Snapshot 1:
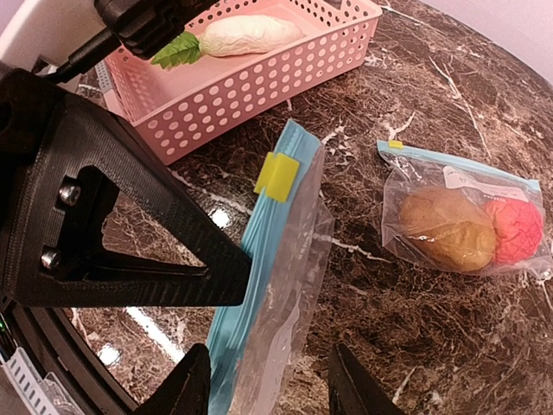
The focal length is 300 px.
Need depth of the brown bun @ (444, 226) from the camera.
~19.2 cm
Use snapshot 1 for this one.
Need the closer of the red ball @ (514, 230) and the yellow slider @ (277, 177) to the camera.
the yellow slider
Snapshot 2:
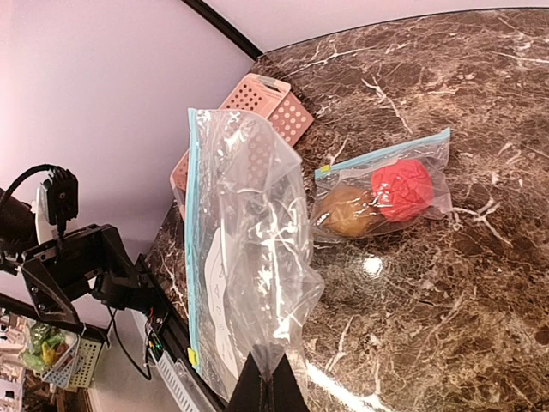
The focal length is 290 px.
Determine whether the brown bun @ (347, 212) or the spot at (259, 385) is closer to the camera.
the spot at (259, 385)
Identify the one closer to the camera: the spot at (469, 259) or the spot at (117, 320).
the spot at (469, 259)
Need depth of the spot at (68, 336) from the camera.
~69.5 cm
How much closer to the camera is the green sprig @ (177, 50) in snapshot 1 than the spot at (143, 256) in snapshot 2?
46.8 cm
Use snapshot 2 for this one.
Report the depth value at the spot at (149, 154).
~76.9 cm
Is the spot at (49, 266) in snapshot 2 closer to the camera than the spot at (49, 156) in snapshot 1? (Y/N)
N
